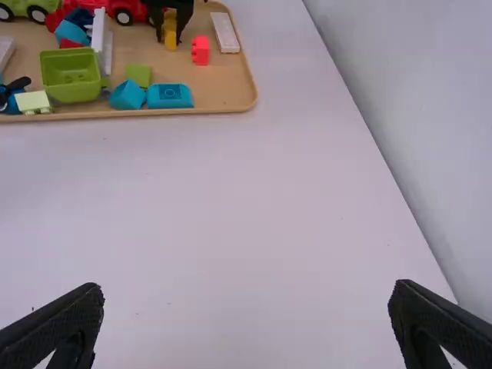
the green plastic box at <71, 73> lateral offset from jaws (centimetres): left 23.6
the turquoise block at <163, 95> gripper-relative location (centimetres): left 11.7, up 0.7 and forward 35.5
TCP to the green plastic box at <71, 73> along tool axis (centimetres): 35.2
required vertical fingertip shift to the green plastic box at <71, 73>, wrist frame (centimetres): up 3.7
